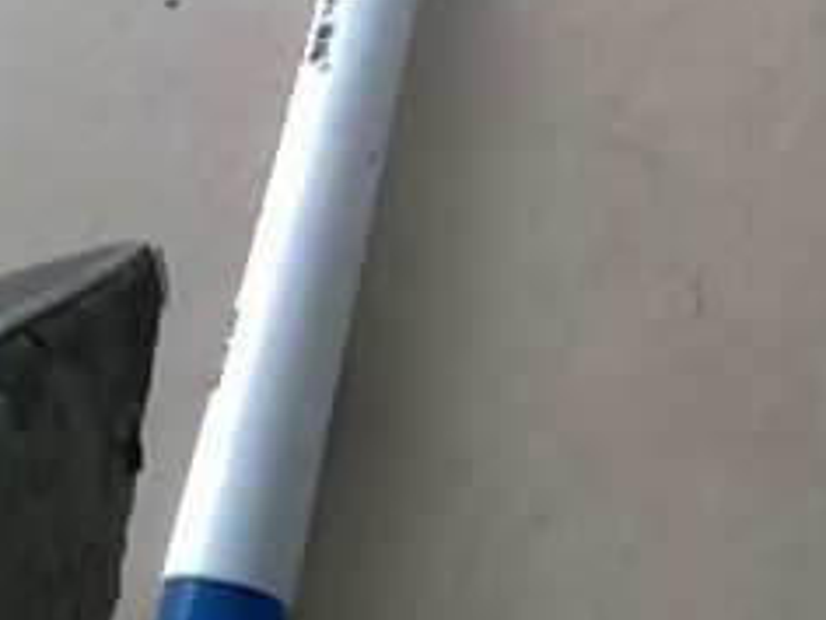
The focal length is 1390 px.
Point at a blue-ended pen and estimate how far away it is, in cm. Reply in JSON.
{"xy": [253, 478], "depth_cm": 14.7}
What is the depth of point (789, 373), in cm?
17.2
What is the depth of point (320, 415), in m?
0.155
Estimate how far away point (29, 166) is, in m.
0.172
